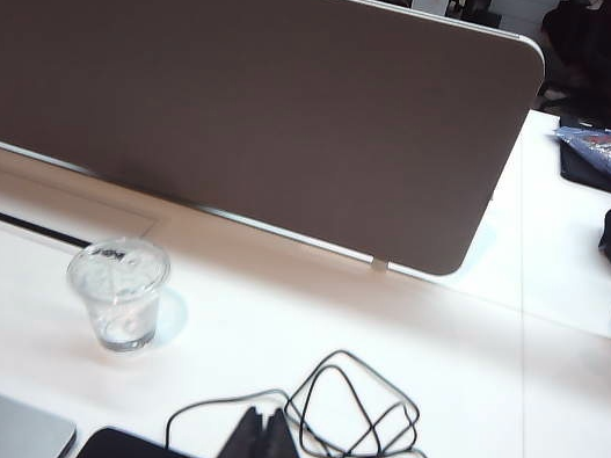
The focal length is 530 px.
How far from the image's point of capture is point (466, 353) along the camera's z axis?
642mm

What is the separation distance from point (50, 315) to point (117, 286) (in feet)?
0.486

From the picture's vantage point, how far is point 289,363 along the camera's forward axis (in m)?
0.597

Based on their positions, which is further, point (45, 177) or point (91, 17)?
point (45, 177)

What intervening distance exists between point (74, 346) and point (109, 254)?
0.118m

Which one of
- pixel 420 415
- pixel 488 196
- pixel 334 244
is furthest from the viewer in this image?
pixel 334 244

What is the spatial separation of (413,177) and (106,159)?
1.464 feet

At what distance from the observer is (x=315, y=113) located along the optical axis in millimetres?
612

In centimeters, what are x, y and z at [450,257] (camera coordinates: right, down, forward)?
(18.8, 3.8, 68.1)

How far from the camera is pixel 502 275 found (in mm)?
764

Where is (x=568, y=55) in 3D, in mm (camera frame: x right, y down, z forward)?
(1510, -998, 3000)

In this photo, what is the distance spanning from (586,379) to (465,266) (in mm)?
214

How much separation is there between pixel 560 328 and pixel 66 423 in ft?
1.951

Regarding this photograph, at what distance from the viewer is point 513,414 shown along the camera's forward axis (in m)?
0.581

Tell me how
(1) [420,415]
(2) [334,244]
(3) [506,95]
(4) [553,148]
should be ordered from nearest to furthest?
(3) [506,95] → (1) [420,415] → (2) [334,244] → (4) [553,148]

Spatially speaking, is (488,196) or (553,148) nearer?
(488,196)

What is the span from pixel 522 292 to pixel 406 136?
1.027ft

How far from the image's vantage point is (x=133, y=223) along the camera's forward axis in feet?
2.457

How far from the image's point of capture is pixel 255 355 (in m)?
0.600

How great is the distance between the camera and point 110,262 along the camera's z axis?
0.536 m

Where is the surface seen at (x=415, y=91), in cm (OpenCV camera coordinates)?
(11.7, -14.6, 55.5)

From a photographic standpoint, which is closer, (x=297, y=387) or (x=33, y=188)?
(x=297, y=387)

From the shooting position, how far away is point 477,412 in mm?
578
